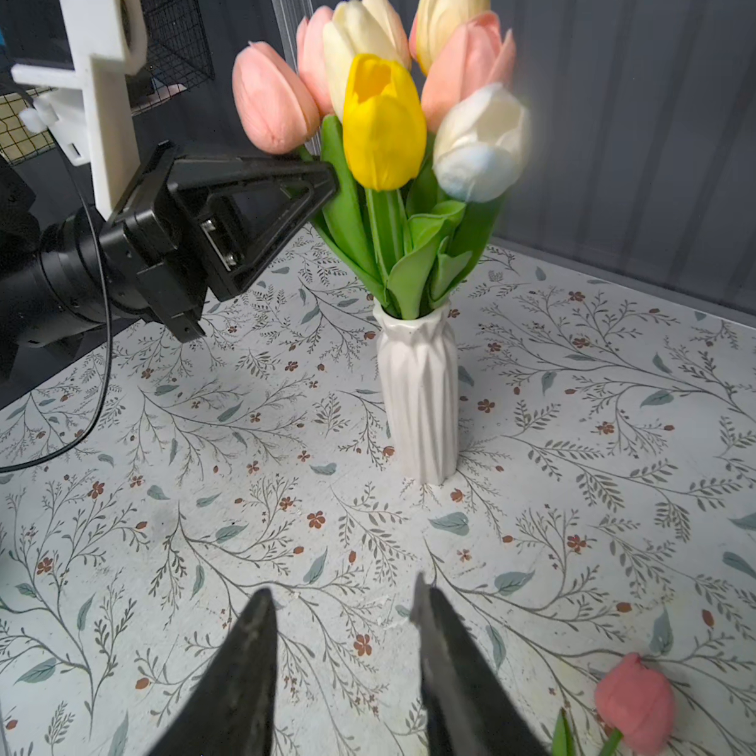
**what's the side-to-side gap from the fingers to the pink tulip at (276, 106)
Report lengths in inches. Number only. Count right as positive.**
-1.4

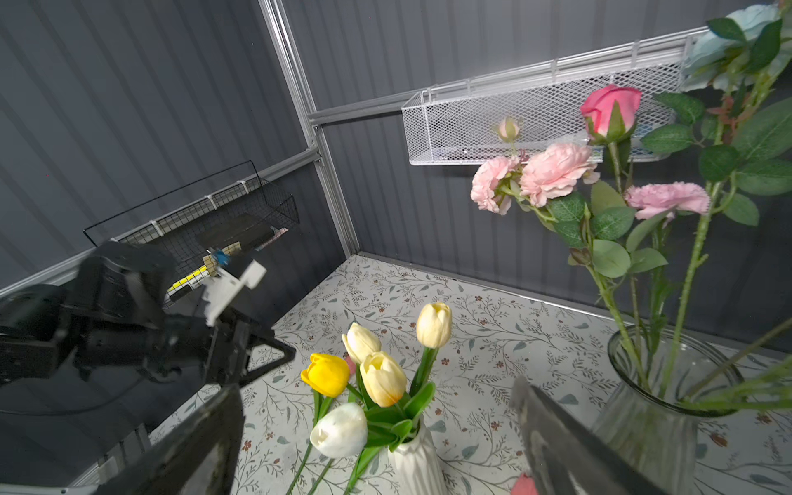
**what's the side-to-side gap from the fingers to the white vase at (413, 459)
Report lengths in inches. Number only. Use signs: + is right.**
1.3

